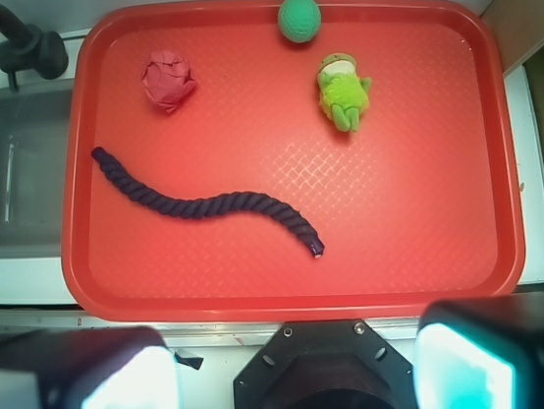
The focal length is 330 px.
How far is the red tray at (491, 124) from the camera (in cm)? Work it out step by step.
Actual size: about 40.8 cm
Edge pixels: (67, 163), (514, 156)
Size in the image = sqrt((514 - 67)^2 + (163 - 156)^2) = 447 px
Distance = focal length * actual size / size in the image = 330 * 40.8 / 447 = 30.1 cm
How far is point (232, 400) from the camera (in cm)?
27.8
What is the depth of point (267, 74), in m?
0.305
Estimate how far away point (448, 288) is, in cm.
28.5
